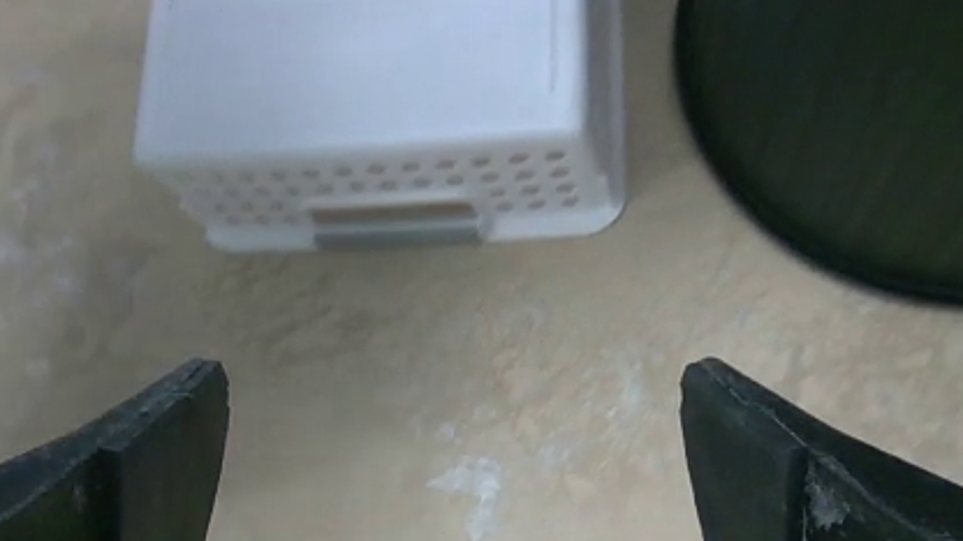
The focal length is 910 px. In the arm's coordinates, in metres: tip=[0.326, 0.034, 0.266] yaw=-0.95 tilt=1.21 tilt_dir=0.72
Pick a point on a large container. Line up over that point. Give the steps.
Large container: pixel (931, 26)
Spot straight below the gripper: (611, 491)
Gap right in the picture: about 0.102 m
Gap up in the picture: about 0.094 m
Picture right, in the arm's axes = (cos(yaw), sin(yaw)) = (cos(-0.95), sin(-0.95)) = (0.582, -0.813)
Picture up, in the arm's axes = (-sin(yaw), cos(yaw)) = (0.813, 0.582)
Move = gap right * picture right + gap up * picture up = 0.102 * (0.582, -0.813) + 0.094 * (0.813, 0.582) = (0.136, -0.028) m
Target = tip + move = (0.326, 0.034) + (0.136, -0.028) = (0.462, 0.006) m
Length of the move = sqrt(0.136^2 + (-0.028)^2) = 0.139 m
Lined up before moving (within 0.02 m)? 0.139 >= 0.02, so no
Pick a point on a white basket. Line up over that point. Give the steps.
White basket: pixel (385, 40)
Spot straight below the gripper: (611, 491)
Gap right in the picture: about -0.070 m
Gap up in the picture: about 0.170 m
Picture right, in the arm's axes = (cos(yaw), sin(yaw)) = (cos(-0.95), sin(-0.95)) = (0.582, -0.813)
Picture up, in the arm's axes = (-sin(yaw), cos(yaw)) = (0.813, 0.582)
Move = gap right * picture right + gap up * picture up = -0.070 * (0.582, -0.813) + 0.170 * (0.813, 0.582) = (0.097, 0.156) m
Target = tip + move = (0.326, 0.034) + (0.097, 0.156) = (0.423, 0.190) m
Length of the move = sqrt(0.097^2 + 0.156^2) = 0.184 m
Lined up before moving (within 0.02 m)? 0.184 >= 0.02, so no
